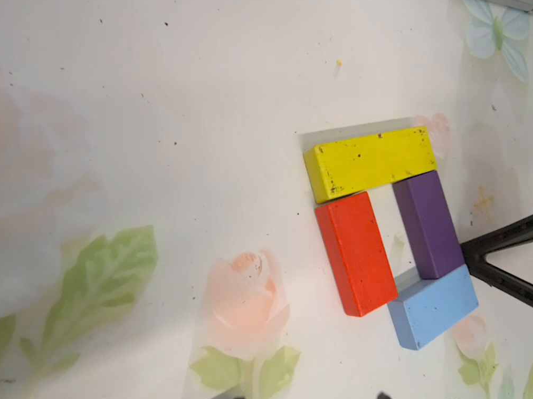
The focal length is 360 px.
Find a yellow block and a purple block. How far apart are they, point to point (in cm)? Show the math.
Yellow block: pixel (355, 165), depth ≈ 20.3 cm
Purple block: pixel (426, 213), depth ≈ 22.3 cm
Offset in the image plane ≈ 5.3 cm
Depth offset = 22.3 - 20.3 = 2.0 cm
Total distance = sqrt(offset in the image plane^2 + depth offset^2) = sqrt(5.3^2 + 2.0^2) = 5.7 cm
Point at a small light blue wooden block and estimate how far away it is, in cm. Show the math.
Position in the image: (432, 303)
Edge pixels: (418, 281), (448, 329)
Size in the image = sqrt((448 - 418)^2 + (329 - 281)^2) = 57 px
True size ≈ 3.3 cm
Distance = focal length * true size / size in the image = 360 * 3.3 / 57 = 20.8 cm
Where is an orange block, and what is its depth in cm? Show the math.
Position in the image: (365, 284)
Edge pixels: (340, 198), (373, 309)
Size in the image = sqrt((373 - 340)^2 + (309 - 198)^2) = 116 px
True size ≈ 6.0 cm
Distance = focal length * true size / size in the image = 360 * 6.0 / 116 = 18.6 cm
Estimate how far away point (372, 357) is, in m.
0.207
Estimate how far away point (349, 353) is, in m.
0.200
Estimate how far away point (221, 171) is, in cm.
18.2
